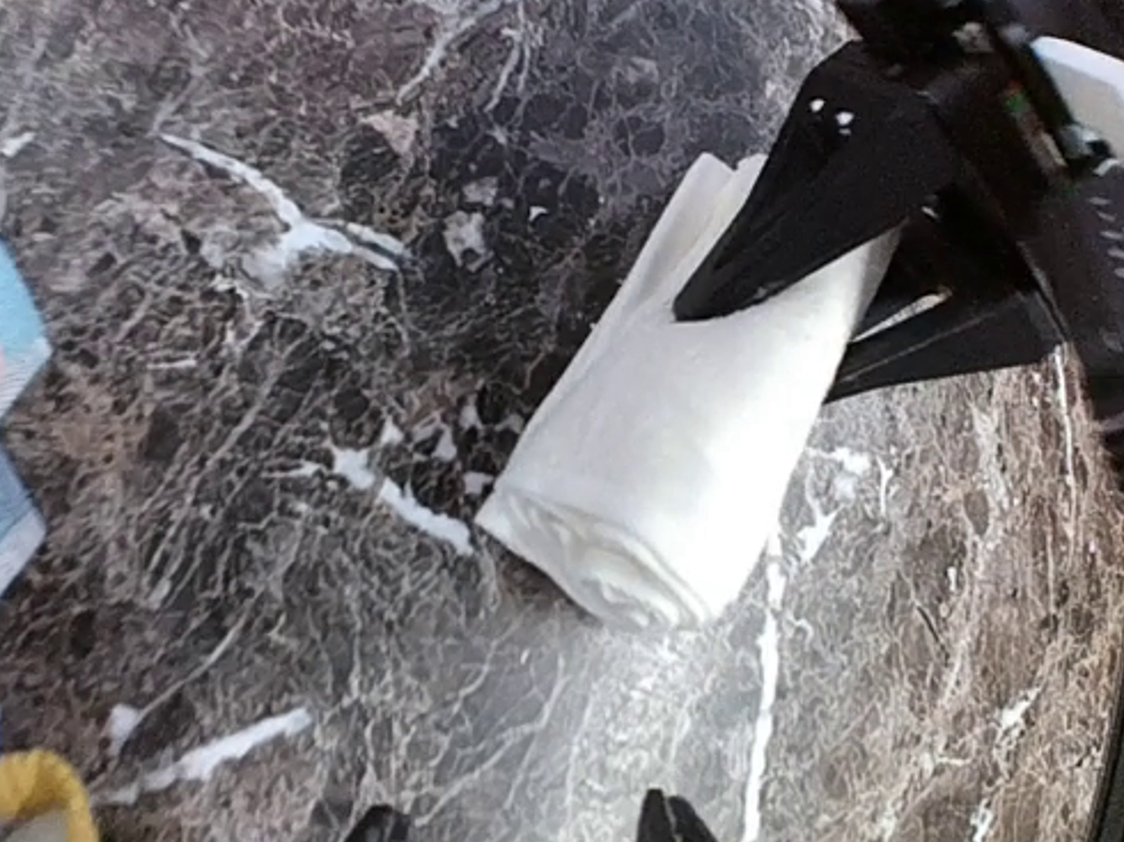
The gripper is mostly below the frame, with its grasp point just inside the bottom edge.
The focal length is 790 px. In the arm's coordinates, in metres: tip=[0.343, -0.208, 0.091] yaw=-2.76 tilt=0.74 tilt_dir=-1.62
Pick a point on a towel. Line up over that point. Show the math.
Towel: at (638, 489)
Spot straight below the gripper: (398, 741)
Gap right in the picture ≈ 0.039 m
Gap up in the picture ≈ 0.053 m
Picture right, in the arm's axes = (cos(yaw), sin(yaw)) = (cos(-2.76), sin(-2.76)) = (-0.928, -0.372)
Picture up, in the arm's axes = (-sin(yaw), cos(yaw)) = (0.372, -0.928)
Move = gap right · picture right + gap up · picture up = 0.039 · (-0.928, -0.372) + 0.053 · (0.372, -0.928) = (-0.016, -0.064) m
Goal = tip + move = (0.343, -0.208) + (-0.016, -0.064) = (0.327, -0.272) m
Length of the move = √((-0.016)² + (-0.064)²) = 0.066 m
Lined up to begin with (within 0.02 m)? 0.066 ≥ 0.02, so no
